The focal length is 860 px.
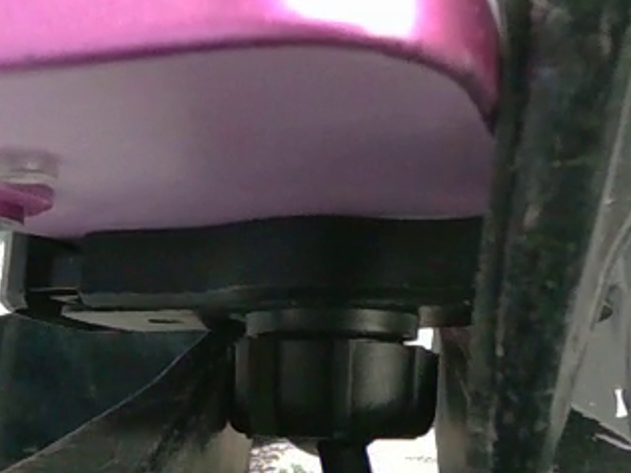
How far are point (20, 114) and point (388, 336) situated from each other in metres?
0.06

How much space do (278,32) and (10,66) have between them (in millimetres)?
20

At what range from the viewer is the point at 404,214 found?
0.336 feet

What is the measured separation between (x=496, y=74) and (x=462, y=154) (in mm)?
15

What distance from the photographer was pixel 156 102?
0.07 metres

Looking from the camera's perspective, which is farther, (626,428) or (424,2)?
(626,428)

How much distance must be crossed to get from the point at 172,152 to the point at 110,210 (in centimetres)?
2.8

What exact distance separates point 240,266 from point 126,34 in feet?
0.17

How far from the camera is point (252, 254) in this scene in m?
0.11

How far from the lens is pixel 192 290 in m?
0.11

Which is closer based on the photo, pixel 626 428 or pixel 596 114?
pixel 596 114

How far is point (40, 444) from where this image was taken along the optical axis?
11.91 inches

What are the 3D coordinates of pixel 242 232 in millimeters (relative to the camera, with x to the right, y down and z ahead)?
(-9, -1, 107)

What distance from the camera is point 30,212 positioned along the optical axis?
10.3 centimetres

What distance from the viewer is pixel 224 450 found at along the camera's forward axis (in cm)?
11.0

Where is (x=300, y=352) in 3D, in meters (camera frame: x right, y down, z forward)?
(-0.002, 0.015, 0.114)

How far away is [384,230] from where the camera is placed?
4.11 inches

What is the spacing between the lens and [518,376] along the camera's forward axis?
0.220 ft

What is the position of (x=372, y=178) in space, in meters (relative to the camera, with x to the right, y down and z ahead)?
(0.006, -0.006, 0.086)

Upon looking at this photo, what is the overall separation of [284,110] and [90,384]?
0.27 metres
